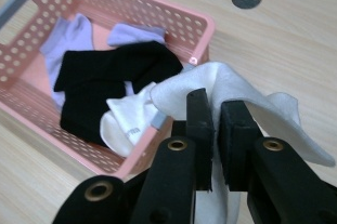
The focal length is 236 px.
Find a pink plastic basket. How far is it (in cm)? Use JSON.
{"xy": [190, 17], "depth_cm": 29.0}
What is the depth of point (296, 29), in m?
0.349
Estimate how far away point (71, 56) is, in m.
0.371
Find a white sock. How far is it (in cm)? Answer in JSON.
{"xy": [125, 123], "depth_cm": 27.2}
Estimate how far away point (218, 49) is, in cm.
35.4
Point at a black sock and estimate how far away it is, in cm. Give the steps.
Pixel: (108, 80)
Opposite edges: (59, 126), (142, 42)
Apparent size = sqrt((142 - 59)^2 + (126 - 42)^2) = 118 px
Actual size ≈ 15.7 cm
Depth = focal length * actual size / apparent size = 236 * 15.7 / 118 = 31.4 cm
